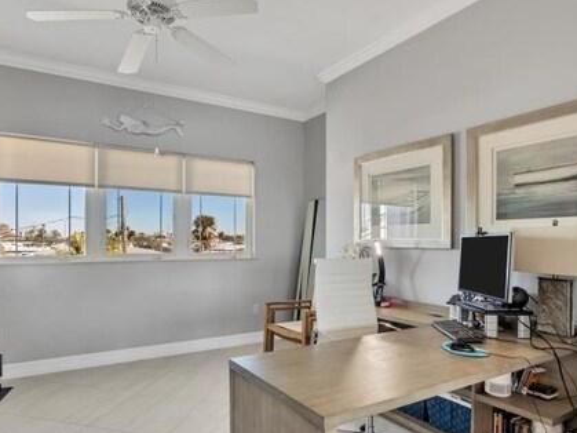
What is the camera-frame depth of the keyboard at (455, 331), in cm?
211.5
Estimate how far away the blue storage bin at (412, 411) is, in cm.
270.9
